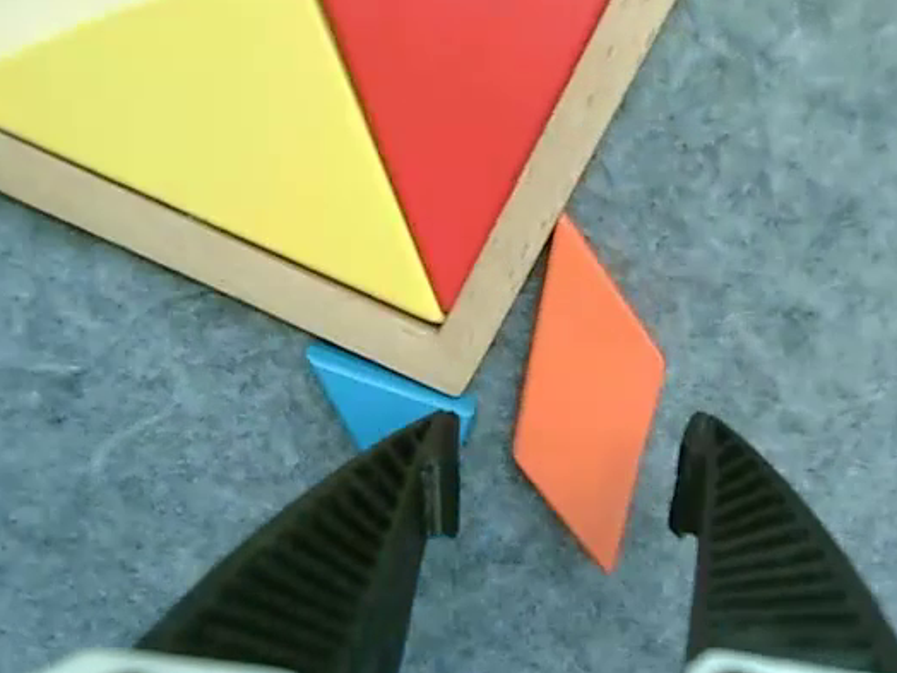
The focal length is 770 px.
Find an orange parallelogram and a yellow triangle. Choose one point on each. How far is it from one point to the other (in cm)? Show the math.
Orange parallelogram: at (588, 393), depth ≈ 14.5 cm
Yellow triangle: at (213, 103), depth ≈ 13.0 cm
Difference in the image plane ≈ 8.2 cm
Depth difference = 14.5 - 13.0 = 1.5 cm
Straight-line distance = √(difference in the image plane² + depth difference²) = √(8.2² + 1.5²) = 8.3 cm
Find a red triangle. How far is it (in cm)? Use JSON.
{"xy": [469, 35], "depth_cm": 12.6}
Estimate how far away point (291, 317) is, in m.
0.143
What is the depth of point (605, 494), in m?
0.152
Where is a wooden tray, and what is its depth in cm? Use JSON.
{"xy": [588, 101], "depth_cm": 12.9}
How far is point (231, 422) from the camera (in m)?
0.159
